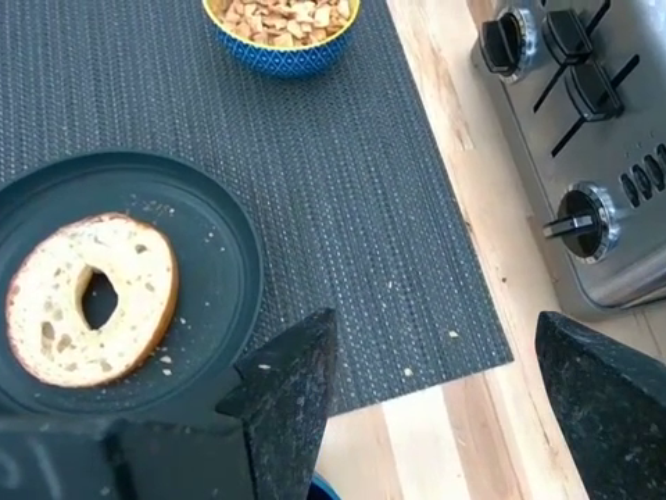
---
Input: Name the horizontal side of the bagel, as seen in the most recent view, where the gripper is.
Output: right
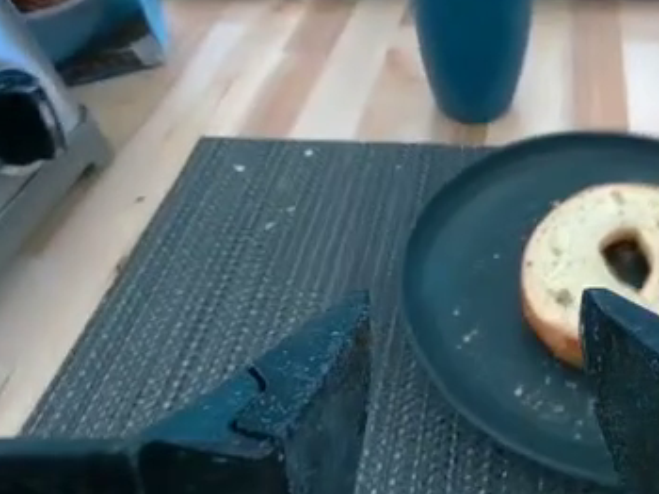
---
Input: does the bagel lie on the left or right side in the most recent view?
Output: right
